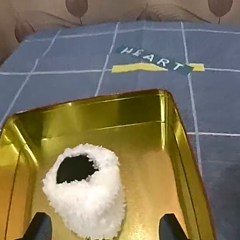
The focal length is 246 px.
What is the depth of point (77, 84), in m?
0.344
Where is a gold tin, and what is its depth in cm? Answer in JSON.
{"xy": [193, 164], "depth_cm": 17.4}
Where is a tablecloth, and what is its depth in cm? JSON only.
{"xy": [229, 99], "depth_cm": 27.5}
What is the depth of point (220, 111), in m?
0.266
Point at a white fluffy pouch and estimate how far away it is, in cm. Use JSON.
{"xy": [87, 195], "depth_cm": 18.0}
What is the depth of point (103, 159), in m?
0.189
